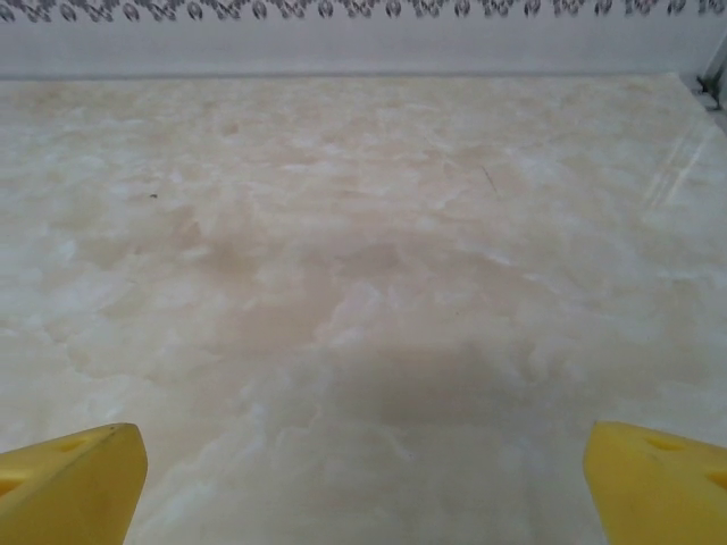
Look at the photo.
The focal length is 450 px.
### is the point at column 319, row 368 further away than 500mm from cam
[a] No
[b] Yes
[a]

### is the point at column 683, row 64 further away than 200mm from cam
[a] No
[b] Yes
[b]

### is the point at column 175, row 105 further away than 200mm from cam
[a] No
[b] Yes
[b]

### is the point at column 659, row 69 further away than 200mm from cam
[a] No
[b] Yes
[b]

